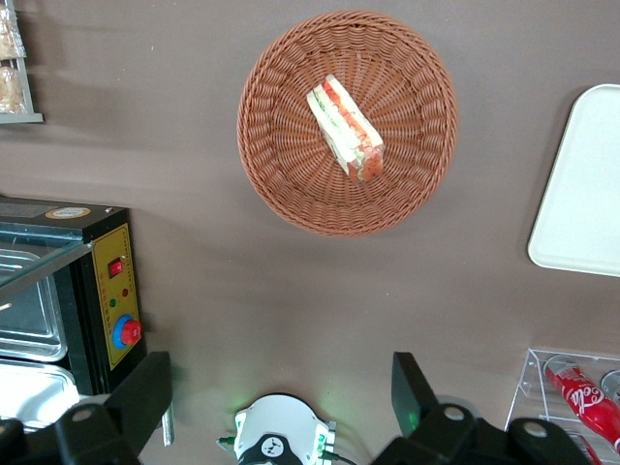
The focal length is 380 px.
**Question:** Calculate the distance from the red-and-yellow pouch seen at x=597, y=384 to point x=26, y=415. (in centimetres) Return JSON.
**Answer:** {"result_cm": null}

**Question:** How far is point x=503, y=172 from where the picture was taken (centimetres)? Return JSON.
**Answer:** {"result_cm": 55.2}

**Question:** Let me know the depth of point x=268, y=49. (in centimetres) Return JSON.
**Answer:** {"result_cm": 47.6}

